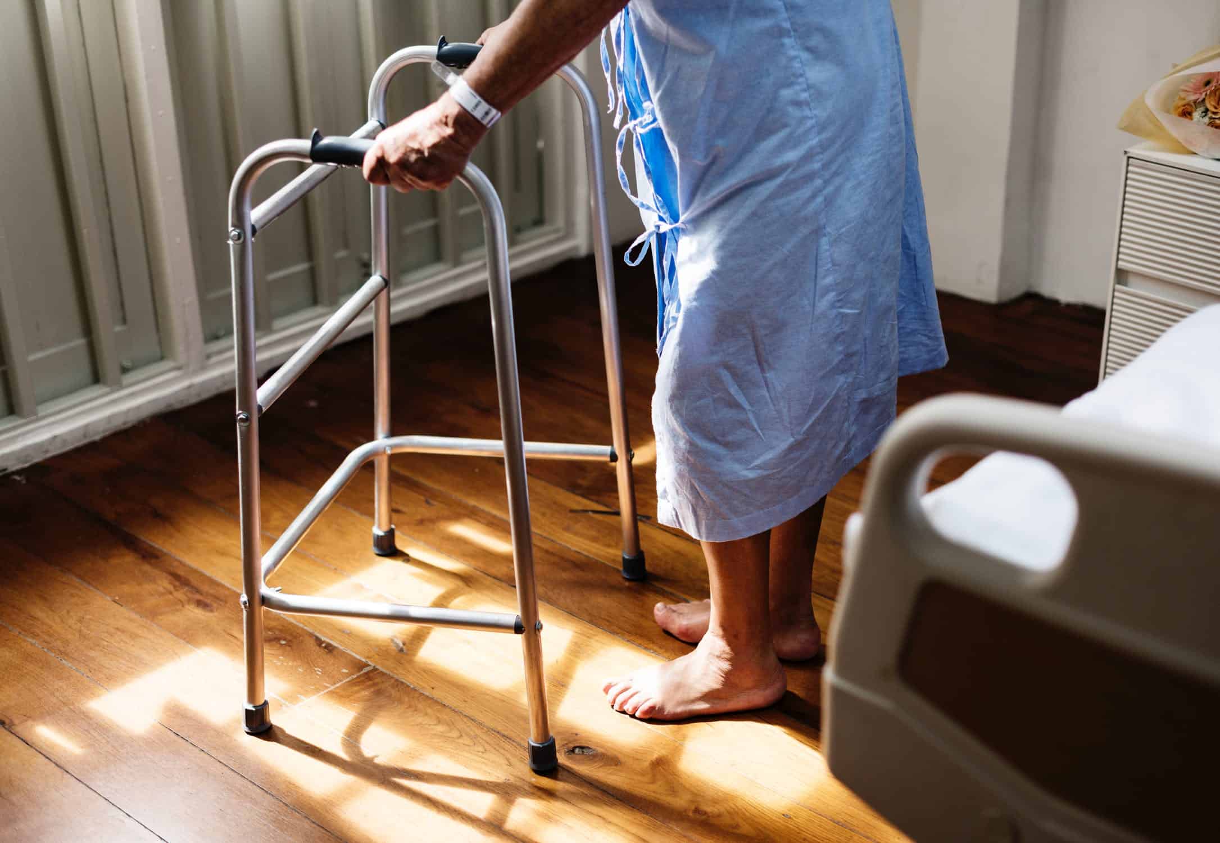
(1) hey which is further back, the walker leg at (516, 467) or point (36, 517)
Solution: point (36, 517)
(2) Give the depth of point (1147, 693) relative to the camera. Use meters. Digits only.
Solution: 1.699
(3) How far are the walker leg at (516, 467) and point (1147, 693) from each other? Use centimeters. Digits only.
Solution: 94.0
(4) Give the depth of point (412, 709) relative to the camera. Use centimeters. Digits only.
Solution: 272.6
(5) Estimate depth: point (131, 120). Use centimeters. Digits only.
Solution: 342.2
